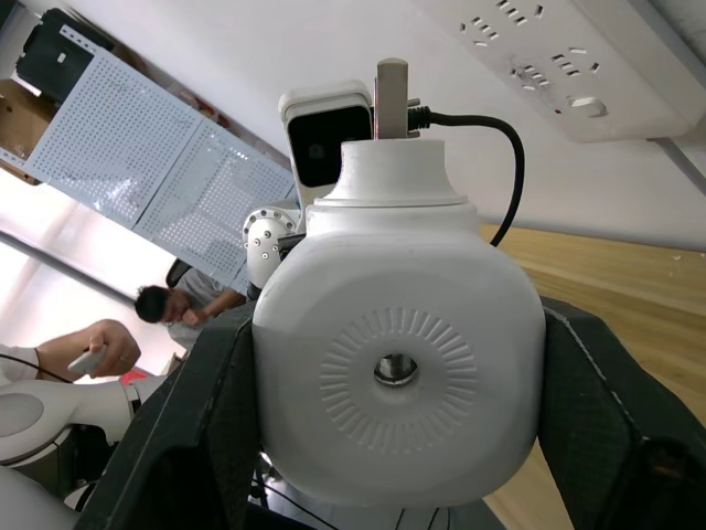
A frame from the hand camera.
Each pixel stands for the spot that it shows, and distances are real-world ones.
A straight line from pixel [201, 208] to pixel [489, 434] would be 1.485 m long.
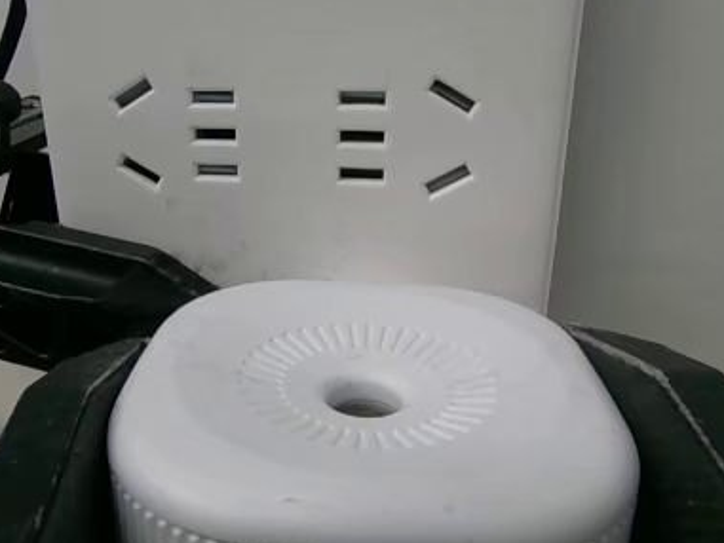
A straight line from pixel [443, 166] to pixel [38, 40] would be 0.065 m long.
